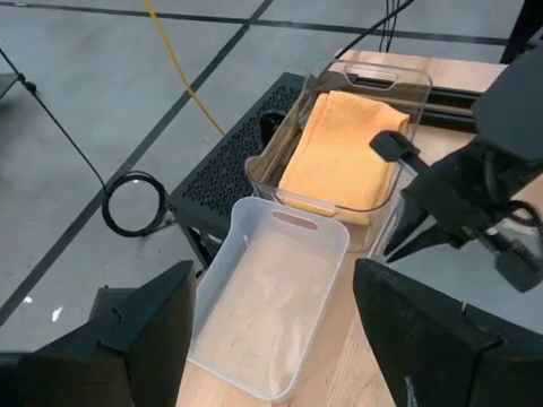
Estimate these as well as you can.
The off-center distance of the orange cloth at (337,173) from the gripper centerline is 120 millimeters right.
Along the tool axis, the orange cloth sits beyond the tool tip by 377 millimeters.
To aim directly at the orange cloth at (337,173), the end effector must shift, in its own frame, down.
